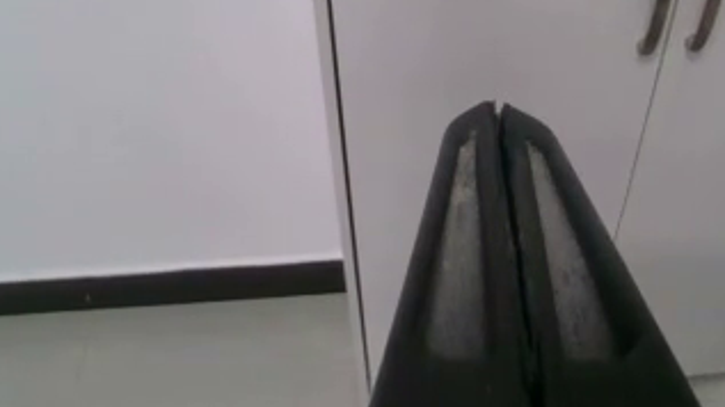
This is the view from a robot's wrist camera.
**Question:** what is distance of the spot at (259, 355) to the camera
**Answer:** The camera is 1029mm from the spot at (259, 355).

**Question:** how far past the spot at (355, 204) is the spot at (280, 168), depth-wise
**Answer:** 342mm.

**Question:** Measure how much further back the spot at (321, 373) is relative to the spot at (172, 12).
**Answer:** Something like 251mm.

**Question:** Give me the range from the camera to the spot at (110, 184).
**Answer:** Around 925mm.

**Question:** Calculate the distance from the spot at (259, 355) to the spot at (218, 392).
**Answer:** I'd say 69mm.

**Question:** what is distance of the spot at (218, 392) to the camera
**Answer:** The camera is 999mm from the spot at (218, 392).

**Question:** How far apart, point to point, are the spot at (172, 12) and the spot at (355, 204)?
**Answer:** Close to 319mm.

